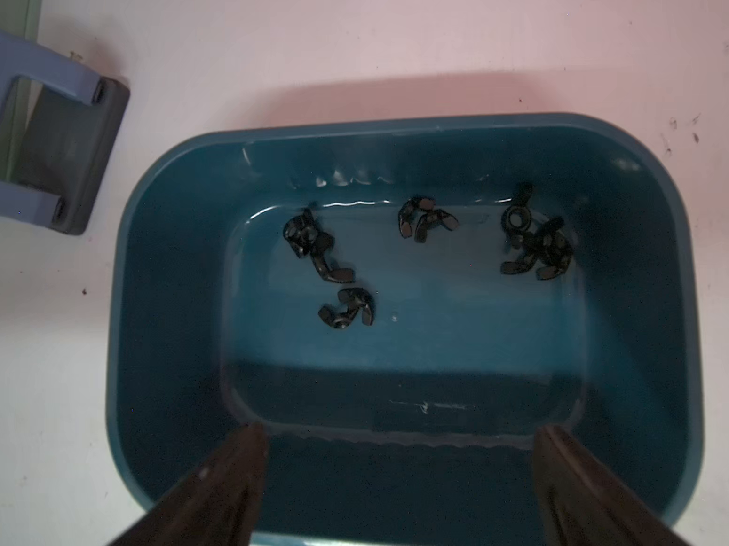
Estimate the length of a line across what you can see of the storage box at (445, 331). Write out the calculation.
Real size ≈ 25.6 cm
Endpoints: (108, 339), (698, 326)
Size in pixels = √((698 − 108)² + (339 − 326)²) = 590 px
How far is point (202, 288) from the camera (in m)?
0.192
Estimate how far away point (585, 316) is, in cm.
18.3
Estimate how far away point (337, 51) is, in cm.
21.7
